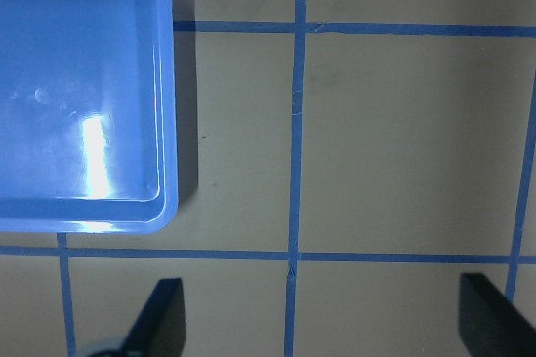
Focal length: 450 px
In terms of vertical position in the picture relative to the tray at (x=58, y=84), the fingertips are further down.
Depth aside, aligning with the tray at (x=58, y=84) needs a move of 9.4 in left and 2.7 in up.
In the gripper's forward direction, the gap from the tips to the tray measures 11.6 in.
